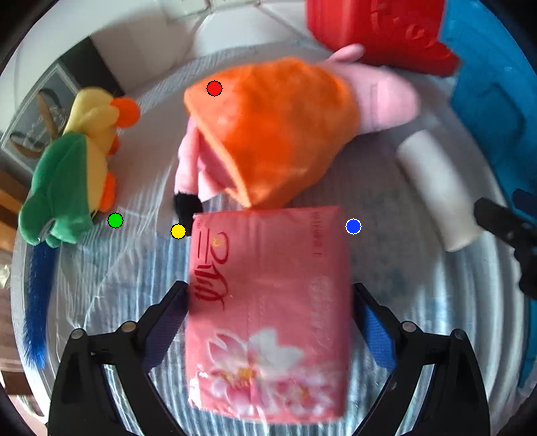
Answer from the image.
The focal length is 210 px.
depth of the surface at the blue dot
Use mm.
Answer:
143
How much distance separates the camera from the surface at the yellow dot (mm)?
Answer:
156
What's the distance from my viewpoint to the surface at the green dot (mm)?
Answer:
168
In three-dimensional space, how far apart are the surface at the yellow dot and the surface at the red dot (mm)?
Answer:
111
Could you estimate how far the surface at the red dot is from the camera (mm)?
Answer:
90
